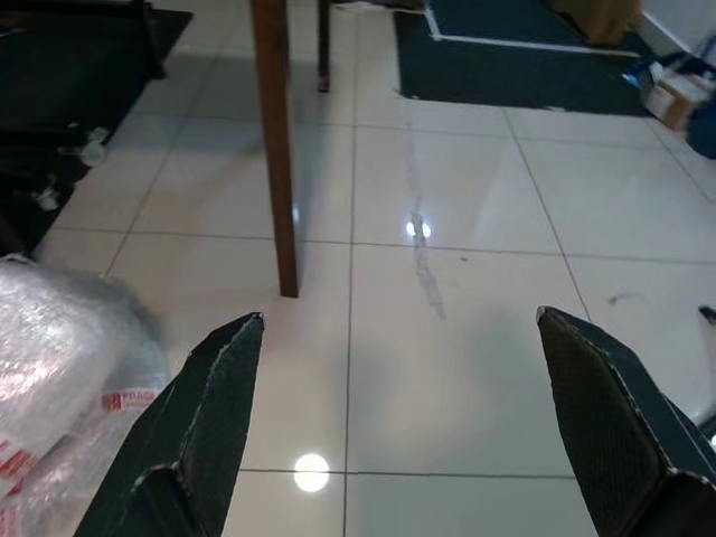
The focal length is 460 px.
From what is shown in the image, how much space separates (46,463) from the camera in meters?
0.621

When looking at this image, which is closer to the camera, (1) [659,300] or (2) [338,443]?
(2) [338,443]

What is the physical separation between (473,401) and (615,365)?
31.27 inches

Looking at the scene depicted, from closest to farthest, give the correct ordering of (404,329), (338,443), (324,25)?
(338,443), (404,329), (324,25)

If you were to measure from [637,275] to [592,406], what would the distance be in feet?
3.708

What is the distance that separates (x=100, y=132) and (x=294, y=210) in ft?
2.241

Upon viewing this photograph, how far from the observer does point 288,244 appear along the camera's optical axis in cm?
82.9

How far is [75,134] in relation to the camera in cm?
107.8

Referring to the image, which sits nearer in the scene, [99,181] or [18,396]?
[18,396]

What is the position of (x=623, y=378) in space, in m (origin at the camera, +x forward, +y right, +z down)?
(0.077, 0.044, 0.019)

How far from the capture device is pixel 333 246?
1.044m

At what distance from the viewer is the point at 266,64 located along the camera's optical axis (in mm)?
577

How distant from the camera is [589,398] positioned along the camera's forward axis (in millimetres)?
85

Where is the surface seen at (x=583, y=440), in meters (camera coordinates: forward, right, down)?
(0.086, 0.042, 0.033)

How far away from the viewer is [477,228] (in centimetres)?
111.2

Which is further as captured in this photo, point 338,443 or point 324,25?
point 324,25

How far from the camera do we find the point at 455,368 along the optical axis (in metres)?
0.863

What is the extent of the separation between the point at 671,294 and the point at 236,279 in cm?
95.9

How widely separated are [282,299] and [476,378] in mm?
413

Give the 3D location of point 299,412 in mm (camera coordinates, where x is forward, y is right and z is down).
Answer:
(796, -110, 254)

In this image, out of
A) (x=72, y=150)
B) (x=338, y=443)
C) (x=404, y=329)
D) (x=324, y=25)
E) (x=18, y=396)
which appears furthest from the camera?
(x=324, y=25)

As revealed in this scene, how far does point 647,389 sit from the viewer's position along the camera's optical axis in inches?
2.94

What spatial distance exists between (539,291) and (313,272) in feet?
1.625
